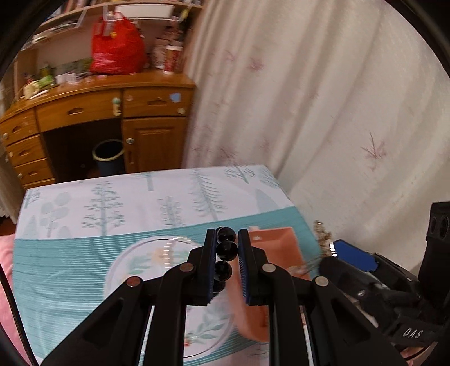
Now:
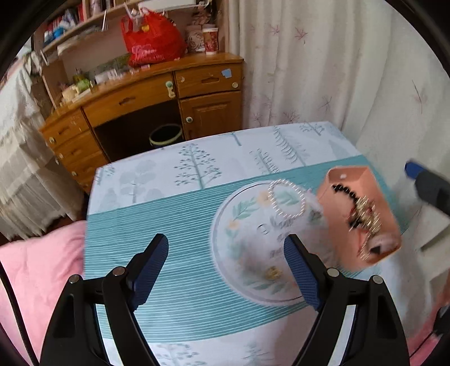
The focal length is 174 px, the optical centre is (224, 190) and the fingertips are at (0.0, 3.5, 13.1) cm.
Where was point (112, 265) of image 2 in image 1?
[33, 294]
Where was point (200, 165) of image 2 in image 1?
[108, 208]
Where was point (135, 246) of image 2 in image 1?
[47, 281]
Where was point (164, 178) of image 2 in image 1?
[75, 217]
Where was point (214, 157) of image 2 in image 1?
[122, 202]
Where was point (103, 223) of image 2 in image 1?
[25, 251]
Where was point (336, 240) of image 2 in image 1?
[235, 308]
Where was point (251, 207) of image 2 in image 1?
[145, 264]
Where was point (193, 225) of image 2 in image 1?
[92, 272]
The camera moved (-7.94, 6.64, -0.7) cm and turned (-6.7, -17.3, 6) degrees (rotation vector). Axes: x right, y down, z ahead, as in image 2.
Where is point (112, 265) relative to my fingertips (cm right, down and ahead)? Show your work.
Same point in image 1: (33, 294)
Lens distortion: too large to triangulate
Depth ≈ 21.9 cm
Right of the camera ≈ -18.1 cm
Down from the camera ≈ 12.1 cm
Offset = (right, down, depth) − fingertips = (-18.1, 12.1, 21.9) − (0.0, 3.5, 13.1) = (-18.1, 8.6, 8.8) cm
Would the fingertips close on that exact spot? no
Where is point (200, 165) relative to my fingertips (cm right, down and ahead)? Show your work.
Same point in image 1: (108, 208)
Lens distortion: too large to triangulate
Depth ≈ 33.5 cm
Right of the camera ≈ -4.5 cm
Down from the camera ≈ -5.0 cm
Offset = (right, down, depth) − fingertips = (-4.5, -5.0, 33.5) − (0.0, 3.5, 13.1) = (-4.5, -8.5, 20.4) cm
Would the fingertips close on that exact spot? no
